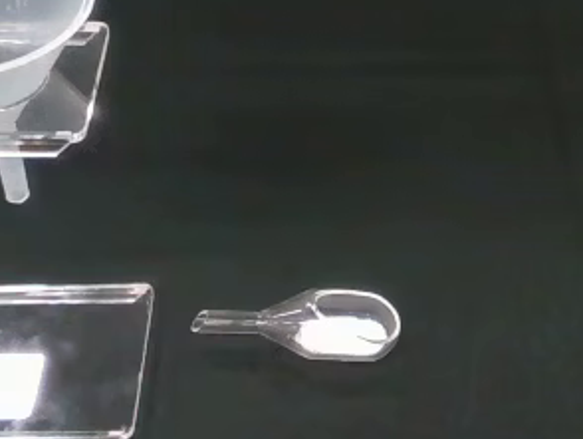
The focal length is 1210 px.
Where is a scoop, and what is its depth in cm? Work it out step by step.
Position in the image: (320, 322)
Edge pixels: (195, 319), (401, 327)
Size in pixels = √((401 − 195)² + (327 − 319)²) = 206 px
Actual size ≈ 10.7 cm
Distance = focal length × actual size / size in pixels = 1210 × 10.7 / 206 = 62.8 cm
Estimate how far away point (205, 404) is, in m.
0.593
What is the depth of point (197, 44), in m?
0.815
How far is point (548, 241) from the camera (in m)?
0.683
